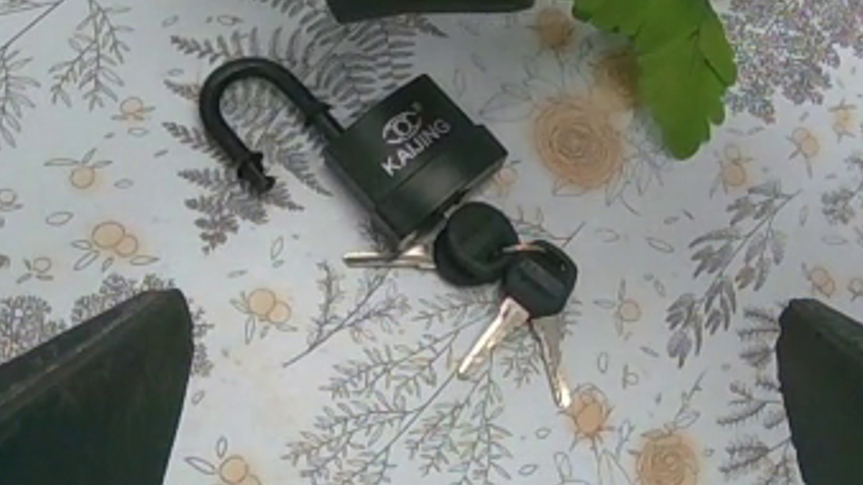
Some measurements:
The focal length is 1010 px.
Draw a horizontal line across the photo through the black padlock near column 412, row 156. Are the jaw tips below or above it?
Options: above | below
below
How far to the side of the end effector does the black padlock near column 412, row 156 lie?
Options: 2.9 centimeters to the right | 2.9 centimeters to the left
2.9 centimeters to the left
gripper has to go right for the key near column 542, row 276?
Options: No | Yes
Yes
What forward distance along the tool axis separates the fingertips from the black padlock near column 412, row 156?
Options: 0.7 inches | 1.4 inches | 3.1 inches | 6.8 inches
6.8 inches
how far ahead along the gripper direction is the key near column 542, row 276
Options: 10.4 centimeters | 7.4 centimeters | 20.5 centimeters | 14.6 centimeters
14.6 centimeters
